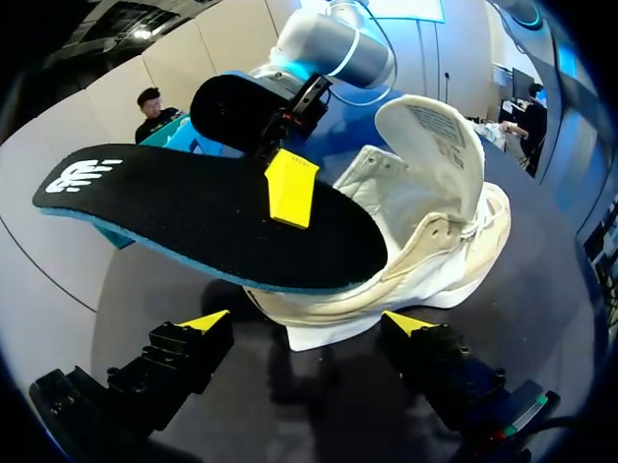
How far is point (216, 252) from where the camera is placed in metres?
0.074

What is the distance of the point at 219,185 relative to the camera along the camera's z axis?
0.307 feet

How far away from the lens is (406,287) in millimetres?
117

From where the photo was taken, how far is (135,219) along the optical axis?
61 mm

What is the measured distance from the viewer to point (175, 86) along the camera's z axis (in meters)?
1.567

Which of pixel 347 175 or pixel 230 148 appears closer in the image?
pixel 347 175

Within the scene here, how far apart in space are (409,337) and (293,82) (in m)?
0.274

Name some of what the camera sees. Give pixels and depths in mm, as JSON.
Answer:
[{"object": "shoe", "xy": [437, 232], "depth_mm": 99}, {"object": "insole", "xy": [191, 205], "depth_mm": 78}]

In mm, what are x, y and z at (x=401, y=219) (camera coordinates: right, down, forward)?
(83, -11, 174)

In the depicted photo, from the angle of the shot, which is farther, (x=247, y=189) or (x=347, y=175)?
(x=347, y=175)

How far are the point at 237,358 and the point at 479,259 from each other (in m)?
0.245

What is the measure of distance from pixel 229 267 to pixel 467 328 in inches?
8.12

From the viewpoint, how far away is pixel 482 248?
0.131 meters

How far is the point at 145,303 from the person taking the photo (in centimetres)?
23.9

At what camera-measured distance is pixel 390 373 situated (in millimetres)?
137

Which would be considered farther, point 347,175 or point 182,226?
point 347,175

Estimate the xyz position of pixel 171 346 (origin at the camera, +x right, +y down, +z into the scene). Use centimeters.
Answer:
(-5.5, 4.6, 6.0)

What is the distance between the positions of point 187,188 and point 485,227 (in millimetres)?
212
